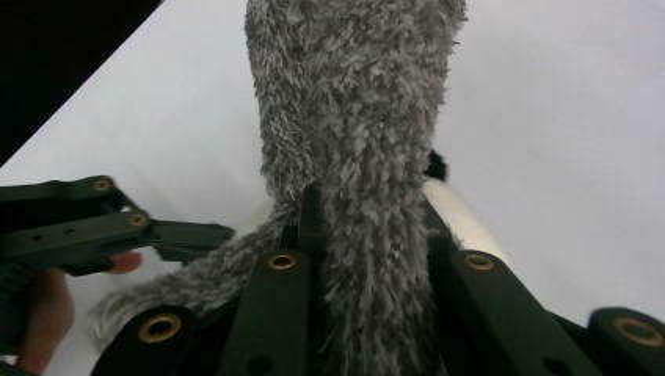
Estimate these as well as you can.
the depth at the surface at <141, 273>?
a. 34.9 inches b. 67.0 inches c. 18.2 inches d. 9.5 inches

d. 9.5 inches

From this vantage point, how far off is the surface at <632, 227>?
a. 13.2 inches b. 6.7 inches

b. 6.7 inches

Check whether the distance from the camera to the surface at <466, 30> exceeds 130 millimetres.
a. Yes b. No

a. Yes

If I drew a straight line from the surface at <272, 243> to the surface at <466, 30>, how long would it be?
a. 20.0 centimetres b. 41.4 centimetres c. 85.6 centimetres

a. 20.0 centimetres

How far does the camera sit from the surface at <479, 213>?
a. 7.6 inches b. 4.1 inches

a. 7.6 inches

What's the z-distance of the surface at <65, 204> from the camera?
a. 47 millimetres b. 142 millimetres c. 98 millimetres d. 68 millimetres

b. 142 millimetres

